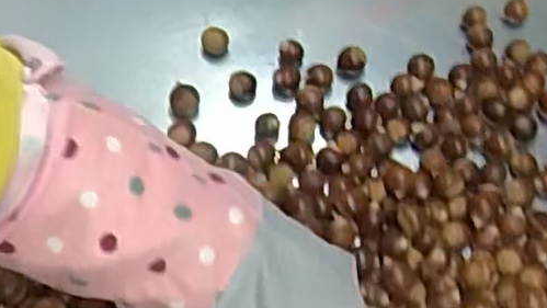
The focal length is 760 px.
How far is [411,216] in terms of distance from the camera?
54.6 cm

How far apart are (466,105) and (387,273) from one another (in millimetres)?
166

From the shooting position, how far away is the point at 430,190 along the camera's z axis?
57.1 centimetres

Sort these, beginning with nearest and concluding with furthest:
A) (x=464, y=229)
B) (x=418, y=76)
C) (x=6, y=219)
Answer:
(x=6, y=219) < (x=464, y=229) < (x=418, y=76)

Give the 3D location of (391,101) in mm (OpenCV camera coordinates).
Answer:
(95, -42, 605)

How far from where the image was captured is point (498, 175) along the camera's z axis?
0.593 metres

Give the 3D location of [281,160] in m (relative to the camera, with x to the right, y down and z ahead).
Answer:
(0.006, 0.005, 0.581)

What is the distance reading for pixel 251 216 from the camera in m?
0.394

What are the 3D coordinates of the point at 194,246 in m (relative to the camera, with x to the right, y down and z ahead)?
(-0.038, 0.044, 0.374)

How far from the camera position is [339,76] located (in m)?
0.630

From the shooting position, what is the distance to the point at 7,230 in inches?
13.96

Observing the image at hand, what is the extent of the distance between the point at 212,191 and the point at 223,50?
26.9cm

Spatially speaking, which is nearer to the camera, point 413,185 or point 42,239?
point 42,239

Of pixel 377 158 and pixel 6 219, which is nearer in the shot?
pixel 6 219

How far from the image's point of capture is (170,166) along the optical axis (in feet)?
1.251

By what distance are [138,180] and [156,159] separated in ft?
0.047

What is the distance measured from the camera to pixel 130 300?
0.382m

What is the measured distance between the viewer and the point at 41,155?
34.5 centimetres

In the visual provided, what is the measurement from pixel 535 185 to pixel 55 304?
1.179 ft

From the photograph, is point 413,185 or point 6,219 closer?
point 6,219

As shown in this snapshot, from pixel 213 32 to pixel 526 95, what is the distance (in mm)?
260

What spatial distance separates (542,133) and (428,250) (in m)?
0.157

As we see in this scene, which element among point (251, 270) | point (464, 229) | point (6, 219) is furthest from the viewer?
point (464, 229)
